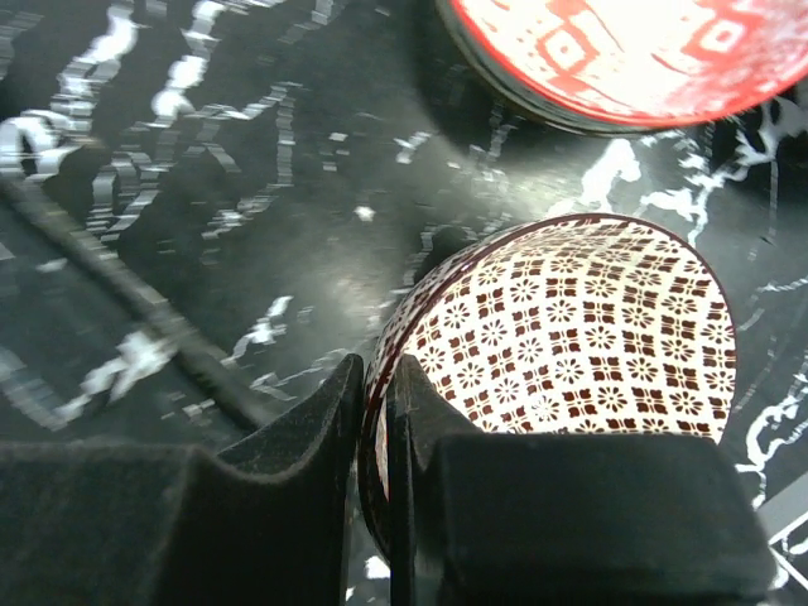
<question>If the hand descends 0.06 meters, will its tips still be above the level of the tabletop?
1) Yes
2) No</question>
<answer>1) Yes</answer>
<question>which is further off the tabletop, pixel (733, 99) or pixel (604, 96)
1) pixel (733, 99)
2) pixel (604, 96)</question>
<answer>1) pixel (733, 99)</answer>
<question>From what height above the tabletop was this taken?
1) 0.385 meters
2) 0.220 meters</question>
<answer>2) 0.220 meters</answer>
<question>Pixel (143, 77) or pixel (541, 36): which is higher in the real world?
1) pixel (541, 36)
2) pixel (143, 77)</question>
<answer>1) pixel (541, 36)</answer>
